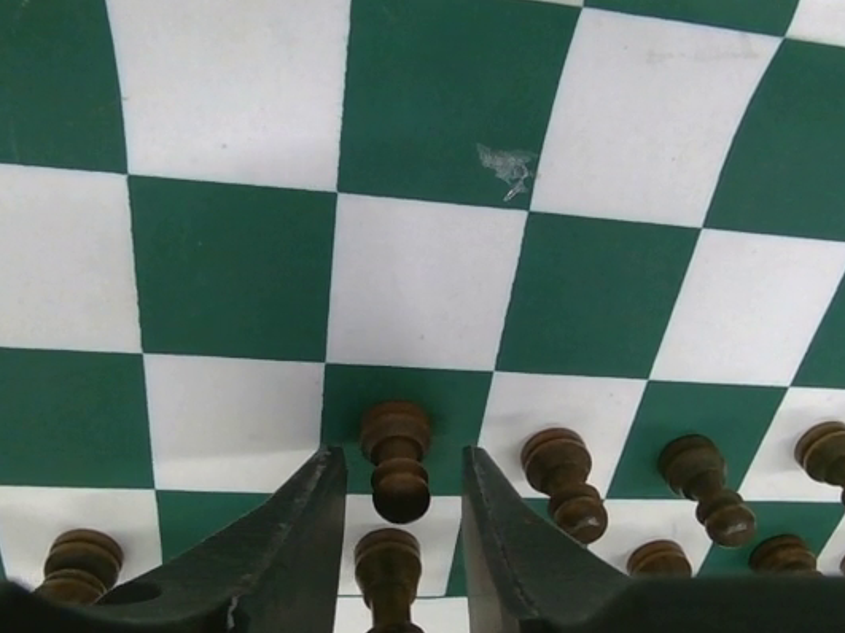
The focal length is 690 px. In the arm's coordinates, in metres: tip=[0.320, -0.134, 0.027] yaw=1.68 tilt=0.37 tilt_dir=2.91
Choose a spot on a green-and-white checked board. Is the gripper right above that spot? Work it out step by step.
Green-and-white checked board: pixel (169, 218)
Going straight down, the gripper lands at: (403, 460)
Gap right in the image ≈ -0.042 m
Gap up in the image ≈ 0.052 m
Image right, in the arm's axes = (cos(yaw), sin(yaw)) = (cos(1.68), sin(1.68)) = (-0.109, 0.994)
Image up, in the arm's axes = (-sin(yaw), cos(yaw)) = (-0.994, -0.109)
Move = gap right * image right + gap up * image up = -0.042 * (-0.109, 0.994) + 0.052 * (-0.994, -0.109) = (-0.047, -0.047) m
Target = tip + move = (0.320, -0.134) + (-0.047, -0.047) = (0.273, -0.181) m
Distance to move = sqrt((-0.047)^2 + (-0.047)^2) = 0.066 m
Lined up (within 0.02 m)? 0.066 >= 0.02, so no
